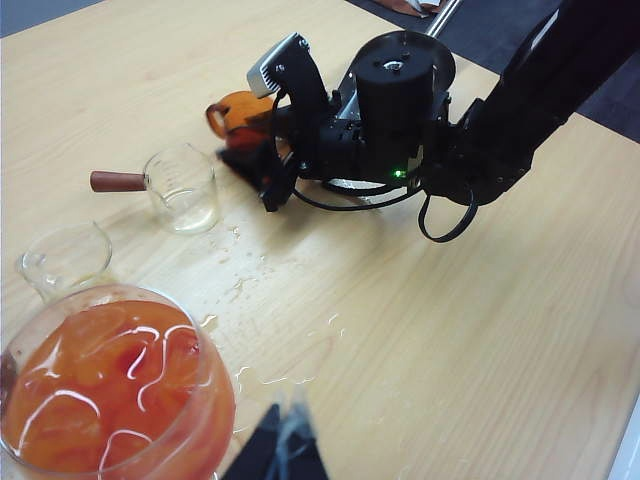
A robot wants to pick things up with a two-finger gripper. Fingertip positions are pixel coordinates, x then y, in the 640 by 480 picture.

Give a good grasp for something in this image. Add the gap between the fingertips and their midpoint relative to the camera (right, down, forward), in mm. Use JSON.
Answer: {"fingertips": [[78, 203], [180, 195]], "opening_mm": 89, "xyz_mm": [-185, -39, 424]}

